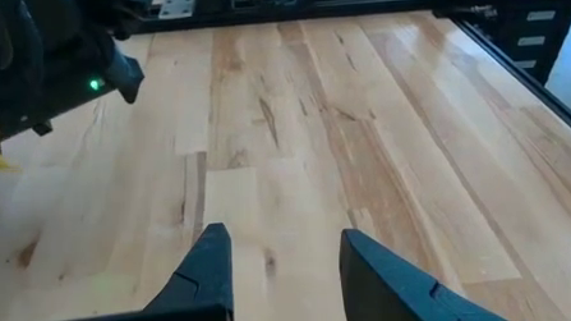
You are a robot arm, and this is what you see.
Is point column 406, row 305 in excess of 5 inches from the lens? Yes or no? no
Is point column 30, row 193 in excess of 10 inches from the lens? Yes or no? yes
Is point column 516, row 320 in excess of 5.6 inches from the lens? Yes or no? yes
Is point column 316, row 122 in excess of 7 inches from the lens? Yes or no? yes
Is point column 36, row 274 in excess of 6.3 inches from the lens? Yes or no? yes
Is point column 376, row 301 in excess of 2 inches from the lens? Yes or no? yes
